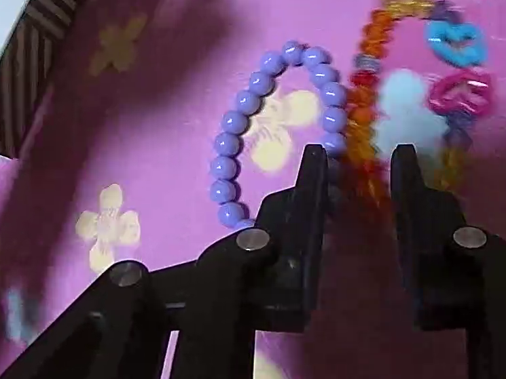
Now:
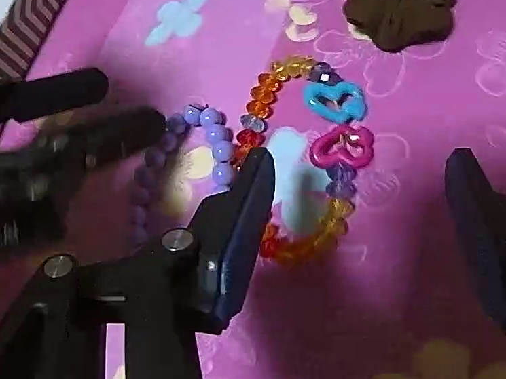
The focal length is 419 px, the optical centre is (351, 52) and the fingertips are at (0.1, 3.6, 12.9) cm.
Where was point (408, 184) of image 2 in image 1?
out of view
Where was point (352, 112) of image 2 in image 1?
[474, 55]
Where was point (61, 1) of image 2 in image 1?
out of view
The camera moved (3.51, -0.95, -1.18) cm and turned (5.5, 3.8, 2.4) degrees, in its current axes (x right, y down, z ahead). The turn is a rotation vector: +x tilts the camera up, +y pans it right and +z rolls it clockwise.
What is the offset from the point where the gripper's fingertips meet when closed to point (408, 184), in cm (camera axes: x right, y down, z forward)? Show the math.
Same point in image 1: out of view, so can't triangulate
Depth ≈ 14.0 cm
Right of the camera ≈ 2.0 cm
Down from the camera ≈ 4.6 cm
From the fingertips = (right, down, depth) - fingertips = (2.0, 4.6, 14.0) - (0.1, 3.6, 12.9) = (1.9, 1.0, 1.1) cm
Would closing now pinch that exact spot? maybe
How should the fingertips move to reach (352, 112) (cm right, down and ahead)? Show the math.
Same point in image 1: (474, 55)
Lens distortion: small
With the camera's turn undone = (474, 55) rotated by (-5.5, -3.8, -2.4) degrees = (446, 90)
Parallax in x = 446 - 352 = 94 px
Pixels from centre = 446 - 351 = 95 px
Depth = (focal length × move right - pixels from centre × move ahead) / parallax = (419 × 3.51 - 95 × (-1.18)) / 94 = (1470.69 - (-112.1)) / 94 = 1582.79 / 94 = 16.8 cm
Right of the camera = (x - centre x) × depth / focal length = (352 - 351) × 16.8 / 419 = 0.0 cm
Down from the camera = (y - centre y) × depth / focal length = (112 - 52) × 16.8 / 419 = 2.4 cm
From the fingertips = (right, down, depth) - fingertips = (0.0, 2.4, 16.8) - (0.1, 3.6, 12.9) = (-0.1, -1.2, 3.9) cm
Would closing now pinch that exact spot? no
